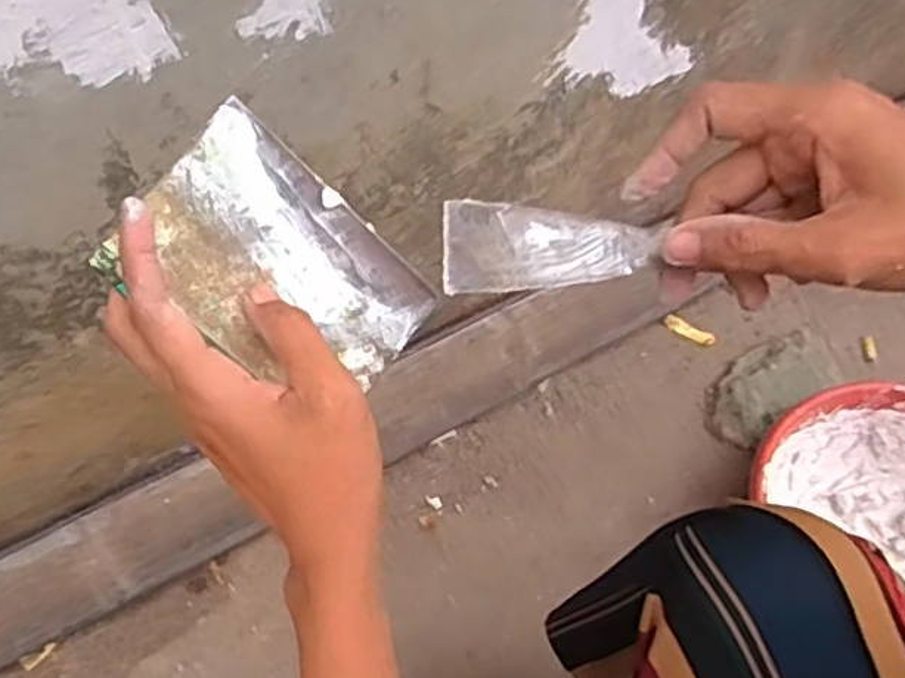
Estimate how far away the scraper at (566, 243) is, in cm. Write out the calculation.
Edge pixels: (442, 248), (661, 248)
Real size ~ 8.6 cm
Apparent size = 661 - 442 = 219 px
Focal length ~ 850 px
Depth = focal length * real size / apparent size = 850 * 8.6 / 219 = 33.4 cm
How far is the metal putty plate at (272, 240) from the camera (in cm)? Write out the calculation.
Edge pixels: (170, 170), (384, 370)
Real size ~ 11.9 cm
Apparent size = sqrt((384 - 170)**2 + (370 - 170)**2) = 293 px
Depth = focal length * real size / apparent size = 850 * 11.9 / 293 = 34.5 cm
